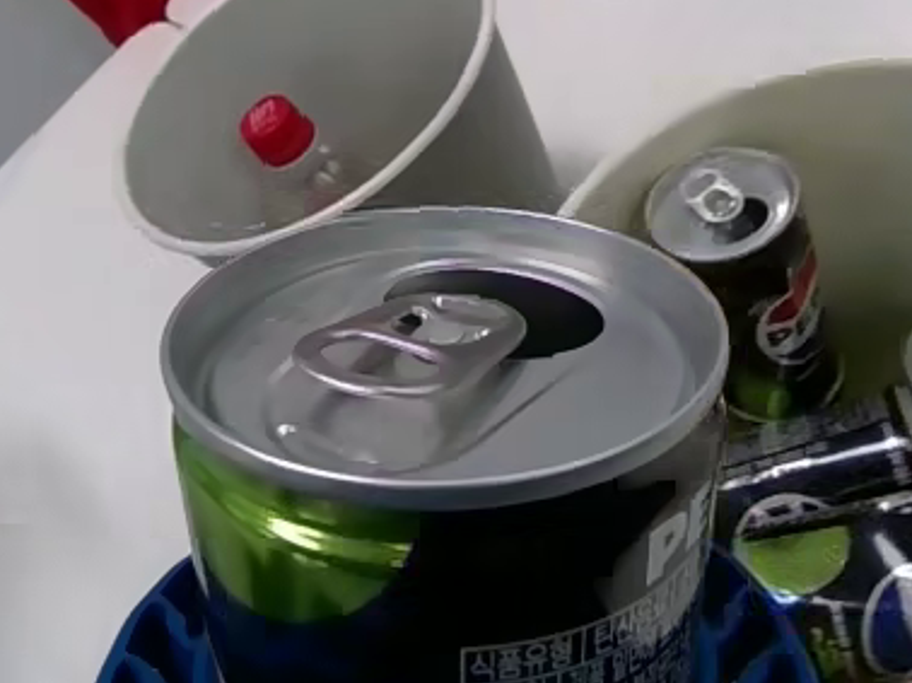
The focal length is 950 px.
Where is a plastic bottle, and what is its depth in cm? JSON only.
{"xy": [285, 141], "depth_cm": 47.3}
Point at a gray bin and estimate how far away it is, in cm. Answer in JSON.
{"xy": [399, 49], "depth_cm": 55.3}
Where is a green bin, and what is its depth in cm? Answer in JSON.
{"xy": [896, 146], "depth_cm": 33.6}
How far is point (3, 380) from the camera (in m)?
0.781
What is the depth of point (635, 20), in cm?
70.7
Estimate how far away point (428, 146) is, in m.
0.394
